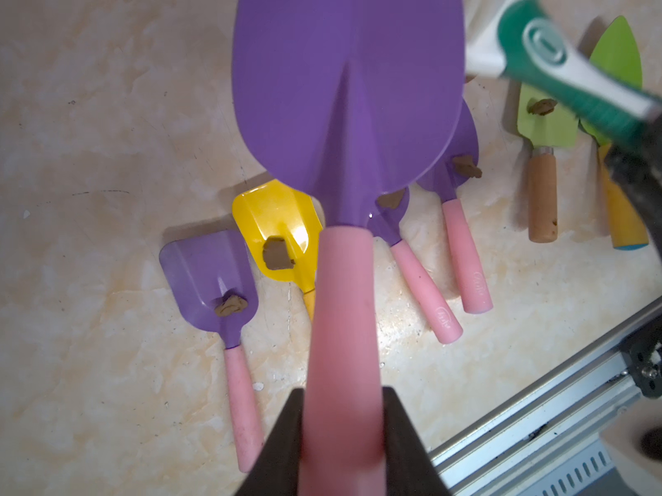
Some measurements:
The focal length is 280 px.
Q: Between the spot at (92, 114) and the purple hand trowel at (347, 98), which is at greater depth?
A. the purple hand trowel at (347, 98)
B. the spot at (92, 114)
A: B
Q: What's the distance to the spot at (337, 474) from the camera position?
A. 6.8 centimeters
B. 12.2 centimeters
A: A
Q: how far away is the spot at (467, 22) from the spot at (297, 84)
A. 6.3 centimeters
B. 3.4 centimeters
A: A
Q: Tell which is farther away: the spot at (486, 63) or the spot at (34, 407).
A. the spot at (486, 63)
B. the spot at (34, 407)
A: B
Q: Camera-to-spot at (467, 22) range?
A. 14.1 centimeters
B. 9.4 centimeters
A: B
